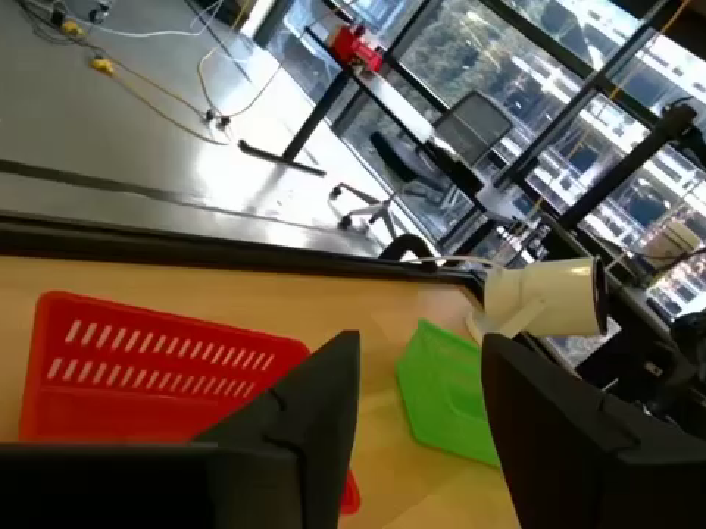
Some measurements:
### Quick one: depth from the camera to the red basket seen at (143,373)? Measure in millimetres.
The distance between the lens and the red basket seen at (143,373) is 265 mm.

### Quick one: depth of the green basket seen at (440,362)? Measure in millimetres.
The distance between the lens and the green basket seen at (440,362) is 466 mm.

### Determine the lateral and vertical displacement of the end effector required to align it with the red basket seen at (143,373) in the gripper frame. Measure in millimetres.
Depth aside, aligning with the red basket seen at (143,373) needs a move of 140 mm left and 90 mm down.

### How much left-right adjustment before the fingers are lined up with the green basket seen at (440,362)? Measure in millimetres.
To line the gripper up with the green basket seen at (440,362), it needs to move 53 mm right.

